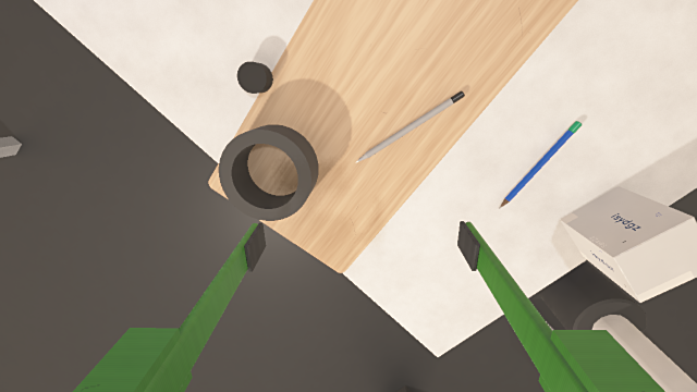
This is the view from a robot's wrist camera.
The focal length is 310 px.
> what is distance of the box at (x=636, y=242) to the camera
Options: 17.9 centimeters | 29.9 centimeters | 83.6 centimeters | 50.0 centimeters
29.9 centimeters
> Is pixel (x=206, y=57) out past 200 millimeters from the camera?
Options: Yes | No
Yes
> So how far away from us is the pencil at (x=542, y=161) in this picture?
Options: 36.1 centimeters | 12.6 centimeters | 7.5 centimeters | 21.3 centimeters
36.1 centimeters
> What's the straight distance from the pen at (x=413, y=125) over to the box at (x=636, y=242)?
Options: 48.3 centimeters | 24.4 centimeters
24.4 centimeters
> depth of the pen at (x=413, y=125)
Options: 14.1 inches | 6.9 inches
14.1 inches
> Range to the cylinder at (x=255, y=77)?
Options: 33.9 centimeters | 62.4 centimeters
33.9 centimeters
